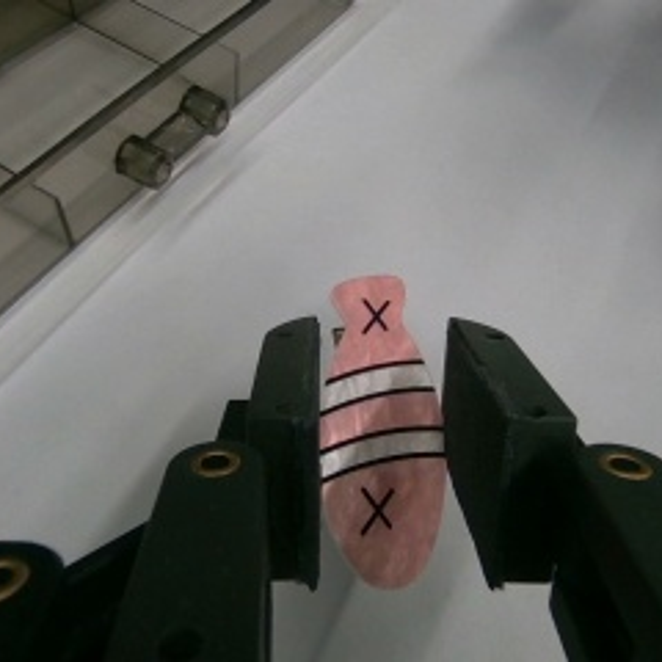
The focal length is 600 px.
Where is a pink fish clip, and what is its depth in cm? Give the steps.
Pixel: (382, 437)
Edge pixels: (383, 277), (383, 586)
Span in pixels = 586 - 277 = 309 px
True span ~ 5.2 cm
Depth = focal length * true span / span in pixels = 600 * 5.2 / 309 = 10.1 cm
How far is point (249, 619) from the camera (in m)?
0.048
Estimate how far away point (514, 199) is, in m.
0.179
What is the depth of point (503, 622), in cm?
11.8
